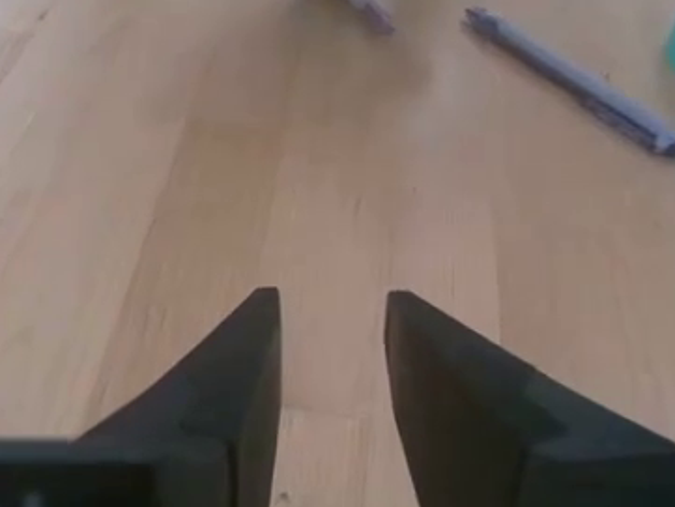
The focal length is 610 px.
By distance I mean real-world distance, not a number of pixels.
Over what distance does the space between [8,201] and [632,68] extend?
1.067 ft

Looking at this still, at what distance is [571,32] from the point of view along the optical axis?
0.36 meters

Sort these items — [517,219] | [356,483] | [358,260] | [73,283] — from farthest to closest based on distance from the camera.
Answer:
[517,219] → [358,260] → [73,283] → [356,483]

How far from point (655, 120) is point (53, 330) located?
0.29 meters

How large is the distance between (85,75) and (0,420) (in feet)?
0.57

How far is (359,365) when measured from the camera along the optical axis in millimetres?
220

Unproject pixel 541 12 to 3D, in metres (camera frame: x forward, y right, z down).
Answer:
(0.367, 0.120, -0.143)

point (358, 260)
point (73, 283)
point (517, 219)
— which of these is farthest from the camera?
point (517, 219)

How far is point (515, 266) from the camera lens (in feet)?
0.84

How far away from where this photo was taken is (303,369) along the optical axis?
0.22 m

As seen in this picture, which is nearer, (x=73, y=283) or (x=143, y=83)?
(x=73, y=283)

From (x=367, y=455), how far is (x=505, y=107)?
7.58 inches

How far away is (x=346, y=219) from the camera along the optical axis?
25.7 cm

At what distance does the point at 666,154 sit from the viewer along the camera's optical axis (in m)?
0.31

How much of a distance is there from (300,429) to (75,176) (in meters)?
0.14

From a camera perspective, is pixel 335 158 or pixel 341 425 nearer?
pixel 341 425

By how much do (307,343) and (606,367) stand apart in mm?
110

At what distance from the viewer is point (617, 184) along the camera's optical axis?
291 millimetres

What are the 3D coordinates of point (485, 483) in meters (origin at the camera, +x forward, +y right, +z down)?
(0.073, 0.017, 0.026)

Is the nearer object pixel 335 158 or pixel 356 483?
pixel 356 483

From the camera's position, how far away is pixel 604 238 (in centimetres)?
27.1

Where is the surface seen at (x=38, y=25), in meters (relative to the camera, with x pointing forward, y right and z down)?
(0.306, -0.160, -0.122)

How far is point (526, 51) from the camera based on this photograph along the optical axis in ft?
1.09
